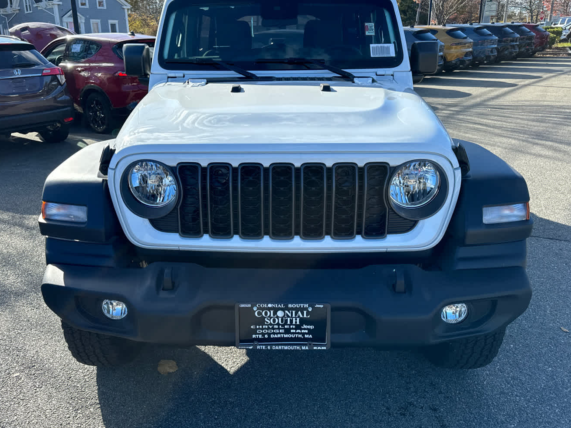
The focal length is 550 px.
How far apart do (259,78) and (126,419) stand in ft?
6.72

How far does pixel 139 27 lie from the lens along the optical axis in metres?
64.7

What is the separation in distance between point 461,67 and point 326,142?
1905 centimetres

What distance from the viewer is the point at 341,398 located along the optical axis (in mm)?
2773

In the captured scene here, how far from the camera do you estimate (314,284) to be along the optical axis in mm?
2240

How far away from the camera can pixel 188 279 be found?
223 cm

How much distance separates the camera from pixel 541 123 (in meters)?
9.83

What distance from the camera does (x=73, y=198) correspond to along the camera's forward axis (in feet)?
7.72

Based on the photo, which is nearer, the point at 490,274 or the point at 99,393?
the point at 490,274

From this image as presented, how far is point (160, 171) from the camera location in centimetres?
227

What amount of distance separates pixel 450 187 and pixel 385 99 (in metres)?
0.76

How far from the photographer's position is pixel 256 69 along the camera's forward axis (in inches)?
136

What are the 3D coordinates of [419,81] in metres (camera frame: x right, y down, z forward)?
(1.05, -1.05, 4.33)

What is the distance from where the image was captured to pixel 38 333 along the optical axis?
130 inches

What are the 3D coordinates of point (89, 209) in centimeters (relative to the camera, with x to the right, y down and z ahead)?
(-85, -2, 232)

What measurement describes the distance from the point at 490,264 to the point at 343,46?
1.88 metres

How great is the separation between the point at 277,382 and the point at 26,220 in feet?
11.6

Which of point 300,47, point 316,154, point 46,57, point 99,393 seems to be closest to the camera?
point 316,154

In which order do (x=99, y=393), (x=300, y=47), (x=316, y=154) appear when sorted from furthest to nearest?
(x=300, y=47) > (x=99, y=393) > (x=316, y=154)

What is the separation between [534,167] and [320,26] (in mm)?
4471

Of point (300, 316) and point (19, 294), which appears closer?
point (300, 316)

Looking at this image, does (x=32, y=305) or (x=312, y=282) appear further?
(x=32, y=305)

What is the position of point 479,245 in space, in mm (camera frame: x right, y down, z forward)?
(812, 132, 2333)
